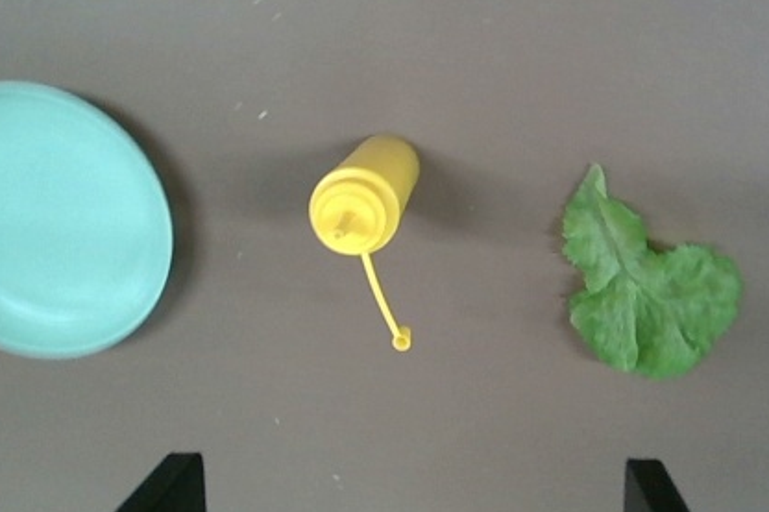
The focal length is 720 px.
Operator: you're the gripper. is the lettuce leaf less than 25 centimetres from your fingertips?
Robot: No
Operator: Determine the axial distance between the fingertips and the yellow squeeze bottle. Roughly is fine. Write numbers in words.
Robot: Twenty-one centimetres
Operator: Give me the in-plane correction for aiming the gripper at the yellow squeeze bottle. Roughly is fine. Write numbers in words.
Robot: Left: four centimetres, up: four centimetres
